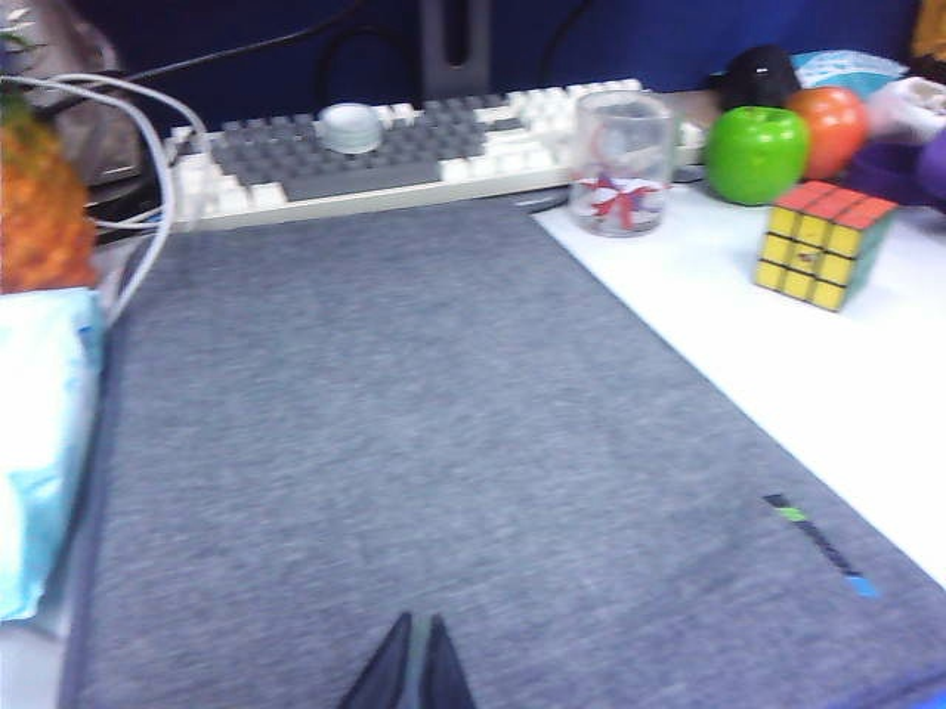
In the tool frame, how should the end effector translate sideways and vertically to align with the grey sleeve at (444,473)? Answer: 0.9 centimetres left / 9.5 centimetres down
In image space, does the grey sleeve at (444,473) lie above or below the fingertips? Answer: Above
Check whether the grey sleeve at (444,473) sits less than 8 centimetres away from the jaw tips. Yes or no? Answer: No
